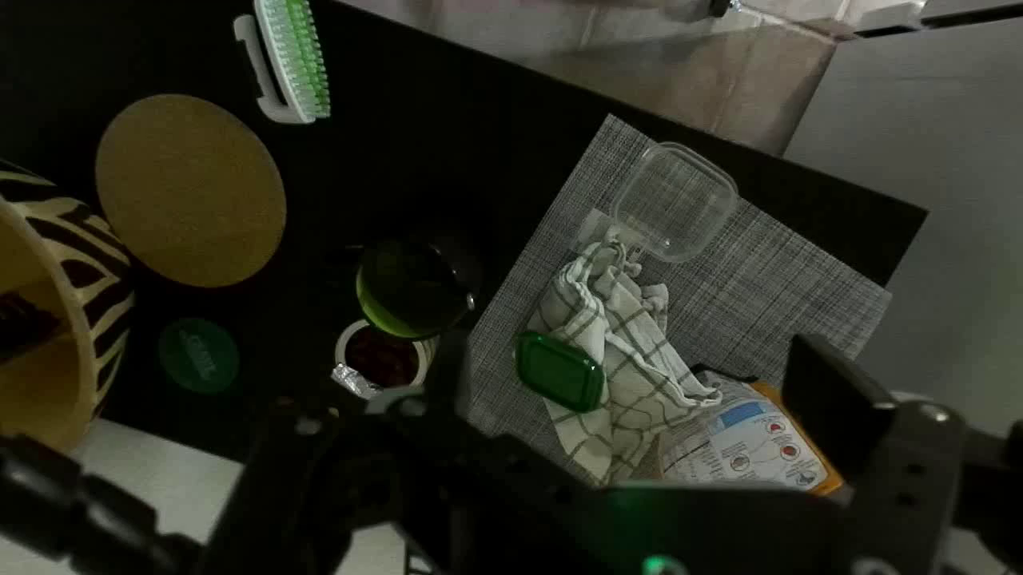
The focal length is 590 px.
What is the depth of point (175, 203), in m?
0.57
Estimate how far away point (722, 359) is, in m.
0.57
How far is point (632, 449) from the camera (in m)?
0.56
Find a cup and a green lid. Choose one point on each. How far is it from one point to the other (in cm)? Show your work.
Cup: pixel (65, 288), depth ≈ 43.4 cm
Green lid: pixel (559, 372), depth ≈ 53.7 cm
Difference across the image ≈ 38.0 cm
Depth difference = 53.7 - 43.4 = 10.3 cm
Distance = sqrt(difference across the image^2 + depth difference^2) = sqrt(38.0^2 + 10.3^2) = 39.4 cm
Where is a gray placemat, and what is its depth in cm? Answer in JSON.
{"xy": [765, 290], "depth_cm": 54.1}
